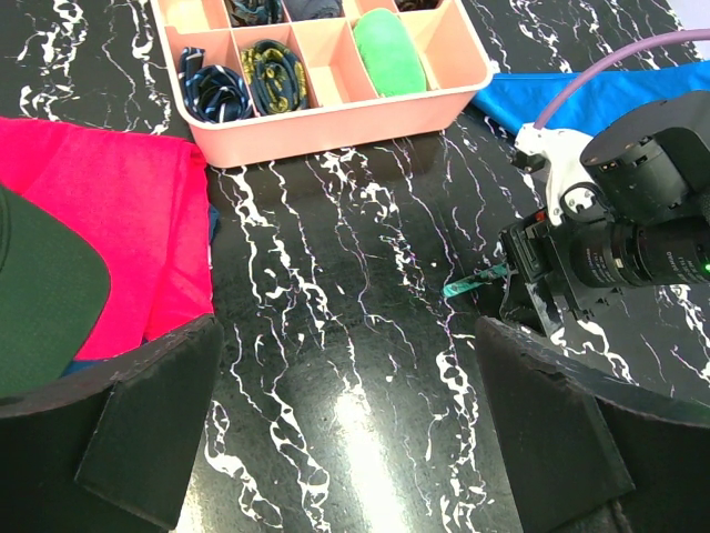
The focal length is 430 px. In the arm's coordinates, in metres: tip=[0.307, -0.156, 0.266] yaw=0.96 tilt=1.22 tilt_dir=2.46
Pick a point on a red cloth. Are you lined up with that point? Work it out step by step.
Red cloth: at (129, 191)
Spot straight below the gripper: (296, 387)
Error right in the image ≈ -0.157 m
Error up in the image ≈ 0.156 m
Image right, in the arm's axes = (cos(yaw), sin(yaw)) = (cos(0.96), sin(0.96)) = (0.574, 0.819)
Image up, in the arm's axes = (-sin(yaw), cos(yaw)) = (-0.819, 0.574)
Move = error right * image right + error up * image up = -0.157 * (0.574, 0.819) + 0.156 * (-0.819, 0.574) = (-0.218, -0.039) m
Goal = tip + move = (0.307, -0.156) + (-0.218, -0.039) = (0.089, -0.195) m
Length of the move = sqrt((-0.218)^2 + (-0.039)^2) = 0.221 m
Lined up (within 0.02 m)? 0.221 >= 0.02, so no
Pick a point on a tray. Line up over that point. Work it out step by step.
Tray: at (346, 116)
Spot straight below the gripper: (296, 387)
Error right in the image ≈ 0.027 m
Error up in the image ≈ 0.239 m
Image right, in the arm's axes = (cos(yaw), sin(yaw)) = (cos(0.96), sin(0.96)) = (0.574, 0.819)
Image up, in the arm's axes = (-sin(yaw), cos(yaw)) = (-0.819, 0.574)
Move = error right * image right + error up * image up = 0.027 * (0.574, 0.819) + 0.239 * (-0.819, 0.574) = (-0.180, 0.159) m
Goal = tip + move = (0.307, -0.156) + (-0.180, 0.159) = (0.127, 0.003) m
Length of the move = sqrt((-0.180)^2 + 0.159^2) = 0.240 m
Lined up before the move (within 0.02 m)? 0.240 >= 0.02, so no
